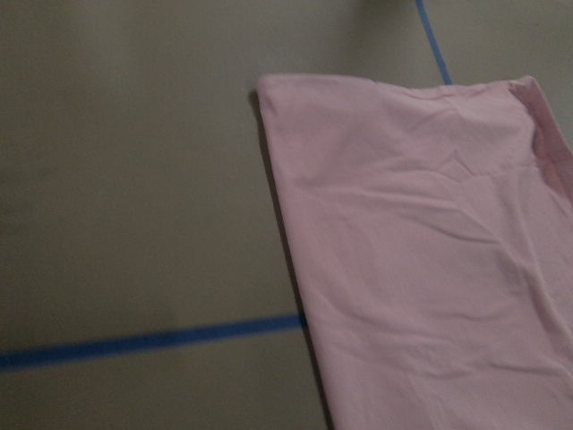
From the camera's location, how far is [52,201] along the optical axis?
0.834 feet

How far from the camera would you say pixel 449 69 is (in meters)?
0.427

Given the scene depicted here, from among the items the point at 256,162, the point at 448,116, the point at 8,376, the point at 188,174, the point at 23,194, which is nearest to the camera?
the point at 8,376

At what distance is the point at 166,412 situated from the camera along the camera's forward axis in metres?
0.231

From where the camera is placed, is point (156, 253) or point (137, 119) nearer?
point (156, 253)

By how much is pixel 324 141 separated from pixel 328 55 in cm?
9.3

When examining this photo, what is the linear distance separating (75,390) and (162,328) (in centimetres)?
5.4

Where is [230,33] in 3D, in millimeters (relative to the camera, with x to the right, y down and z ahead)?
(-48, -155, 352)

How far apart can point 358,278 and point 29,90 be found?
258 mm

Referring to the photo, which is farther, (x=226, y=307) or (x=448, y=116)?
(x=448, y=116)

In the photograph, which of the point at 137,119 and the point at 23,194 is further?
the point at 137,119

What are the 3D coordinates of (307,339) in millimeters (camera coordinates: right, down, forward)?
(13, 80, 273)

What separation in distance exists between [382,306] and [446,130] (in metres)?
0.191

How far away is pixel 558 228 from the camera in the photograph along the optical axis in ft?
1.278

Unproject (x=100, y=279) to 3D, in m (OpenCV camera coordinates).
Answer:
(-0.110, 0.037, 0.247)

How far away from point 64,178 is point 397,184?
246 millimetres

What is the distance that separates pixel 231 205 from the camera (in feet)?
0.957

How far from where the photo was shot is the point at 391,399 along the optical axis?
10.79 inches

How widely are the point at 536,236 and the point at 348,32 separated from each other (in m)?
0.257

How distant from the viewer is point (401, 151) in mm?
361

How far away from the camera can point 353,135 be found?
1.153ft

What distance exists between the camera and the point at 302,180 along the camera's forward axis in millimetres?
318

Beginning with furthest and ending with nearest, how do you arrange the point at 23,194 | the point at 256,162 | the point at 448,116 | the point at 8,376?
the point at 448,116, the point at 256,162, the point at 23,194, the point at 8,376
